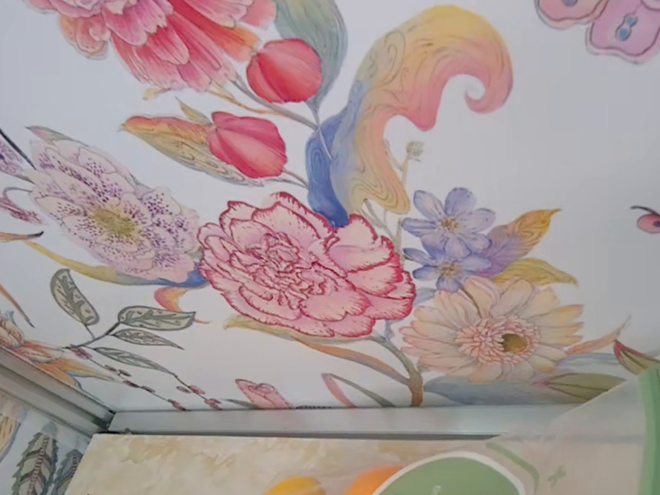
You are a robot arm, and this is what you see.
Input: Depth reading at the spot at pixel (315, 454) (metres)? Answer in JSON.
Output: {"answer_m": 0.492}
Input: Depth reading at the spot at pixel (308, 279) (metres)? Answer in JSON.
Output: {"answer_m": 0.379}
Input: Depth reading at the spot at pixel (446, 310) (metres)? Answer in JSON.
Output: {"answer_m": 0.357}
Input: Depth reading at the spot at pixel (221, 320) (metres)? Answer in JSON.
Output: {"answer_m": 0.458}
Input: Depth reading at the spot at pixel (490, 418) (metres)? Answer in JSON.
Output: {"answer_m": 0.421}
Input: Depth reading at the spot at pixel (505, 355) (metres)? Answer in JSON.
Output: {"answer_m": 0.371}
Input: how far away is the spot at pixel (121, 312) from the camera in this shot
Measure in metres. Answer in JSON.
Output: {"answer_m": 0.501}
